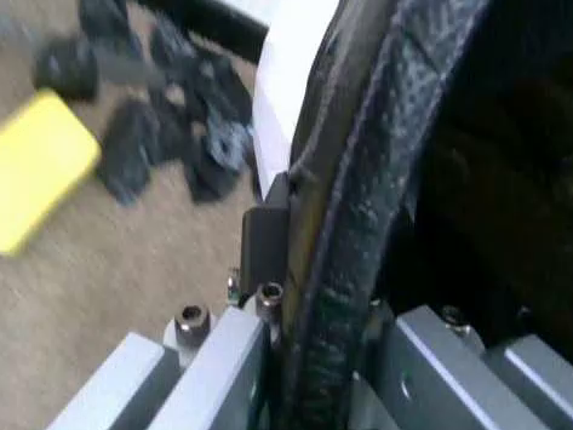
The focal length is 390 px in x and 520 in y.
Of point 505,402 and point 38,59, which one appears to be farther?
point 38,59

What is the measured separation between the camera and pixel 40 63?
35.8 cm

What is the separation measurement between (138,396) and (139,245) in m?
0.350

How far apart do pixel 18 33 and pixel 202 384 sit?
39.6 centimetres

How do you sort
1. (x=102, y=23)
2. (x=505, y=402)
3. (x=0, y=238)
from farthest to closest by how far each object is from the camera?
(x=102, y=23)
(x=0, y=238)
(x=505, y=402)

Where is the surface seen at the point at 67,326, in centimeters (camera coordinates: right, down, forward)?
(-20.0, 7.6, 34.7)

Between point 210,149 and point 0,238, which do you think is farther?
point 210,149

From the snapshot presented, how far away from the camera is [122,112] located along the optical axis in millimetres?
411

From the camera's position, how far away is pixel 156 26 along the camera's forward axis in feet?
1.515

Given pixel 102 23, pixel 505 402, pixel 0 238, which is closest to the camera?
pixel 505 402

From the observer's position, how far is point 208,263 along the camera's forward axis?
1.420 ft

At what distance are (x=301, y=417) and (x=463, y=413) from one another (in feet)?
0.098

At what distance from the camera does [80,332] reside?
35.1 cm

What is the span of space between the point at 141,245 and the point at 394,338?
1.171 ft

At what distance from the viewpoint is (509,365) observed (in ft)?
0.266

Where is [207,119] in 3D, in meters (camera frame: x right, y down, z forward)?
(-0.095, -0.087, 0.467)

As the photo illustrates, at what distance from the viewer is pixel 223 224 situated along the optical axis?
45.3cm

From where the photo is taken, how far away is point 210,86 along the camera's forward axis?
0.479 meters

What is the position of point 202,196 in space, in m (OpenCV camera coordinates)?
(-0.096, -0.016, 0.446)

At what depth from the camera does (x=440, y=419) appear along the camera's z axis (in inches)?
3.01

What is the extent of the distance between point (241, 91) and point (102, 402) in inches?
18.21

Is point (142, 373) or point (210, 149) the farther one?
point (210, 149)

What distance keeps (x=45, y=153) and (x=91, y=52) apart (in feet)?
0.320
